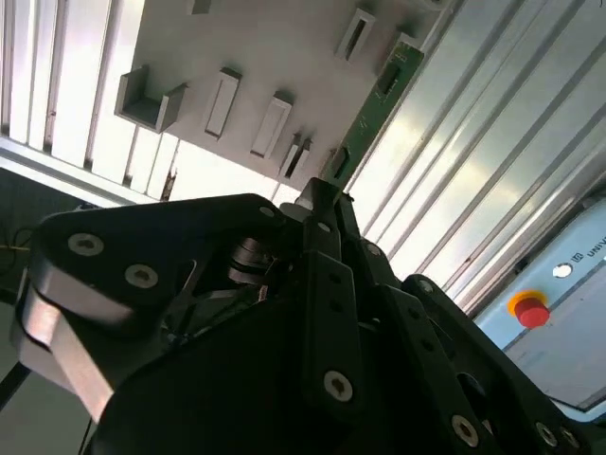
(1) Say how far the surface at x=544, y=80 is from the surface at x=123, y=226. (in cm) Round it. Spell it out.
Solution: thirty-five centimetres
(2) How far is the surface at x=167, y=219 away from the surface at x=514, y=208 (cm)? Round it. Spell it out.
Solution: thirty-six centimetres
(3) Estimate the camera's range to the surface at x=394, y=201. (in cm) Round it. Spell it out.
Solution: thirty-seven centimetres
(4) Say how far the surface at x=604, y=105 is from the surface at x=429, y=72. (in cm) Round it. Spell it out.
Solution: fifteen centimetres
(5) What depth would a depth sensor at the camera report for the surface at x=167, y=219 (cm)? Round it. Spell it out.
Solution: nine centimetres
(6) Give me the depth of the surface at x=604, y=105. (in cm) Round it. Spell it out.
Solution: thirty-one centimetres
